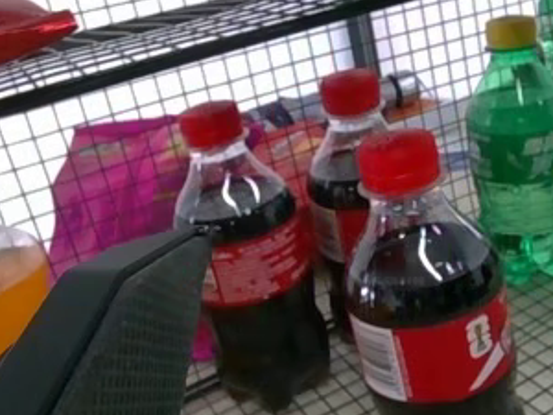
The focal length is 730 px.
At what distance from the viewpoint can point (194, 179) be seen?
0.349m

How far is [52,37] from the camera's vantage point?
16.5cm

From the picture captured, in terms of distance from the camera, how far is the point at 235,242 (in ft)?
1.108

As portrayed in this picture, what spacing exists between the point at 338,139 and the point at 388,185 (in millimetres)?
108

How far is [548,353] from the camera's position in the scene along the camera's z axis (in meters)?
0.361

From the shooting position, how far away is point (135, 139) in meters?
0.530

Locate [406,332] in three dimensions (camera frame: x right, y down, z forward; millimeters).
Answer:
(45, 44, 251)

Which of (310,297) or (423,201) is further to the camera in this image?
(310,297)

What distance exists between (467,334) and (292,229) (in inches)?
4.72

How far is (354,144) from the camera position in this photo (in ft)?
1.153

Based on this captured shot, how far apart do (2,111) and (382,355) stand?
0.150 metres

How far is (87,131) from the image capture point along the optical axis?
1.849 ft

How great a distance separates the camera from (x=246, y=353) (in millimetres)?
359

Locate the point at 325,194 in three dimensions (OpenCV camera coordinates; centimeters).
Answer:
(2.4, -0.6, 35.6)

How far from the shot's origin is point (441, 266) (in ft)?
0.820

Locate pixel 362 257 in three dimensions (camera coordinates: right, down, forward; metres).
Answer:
(0.032, 0.019, 0.267)

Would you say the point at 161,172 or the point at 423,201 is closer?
the point at 423,201

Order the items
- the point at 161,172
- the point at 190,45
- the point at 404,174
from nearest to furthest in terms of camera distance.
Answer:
the point at 190,45 < the point at 404,174 < the point at 161,172

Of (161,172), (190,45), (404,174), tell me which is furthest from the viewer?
(161,172)

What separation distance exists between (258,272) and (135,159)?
0.641ft

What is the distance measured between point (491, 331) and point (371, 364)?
0.150ft

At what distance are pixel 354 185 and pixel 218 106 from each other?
0.074 metres

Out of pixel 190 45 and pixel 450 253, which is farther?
pixel 450 253
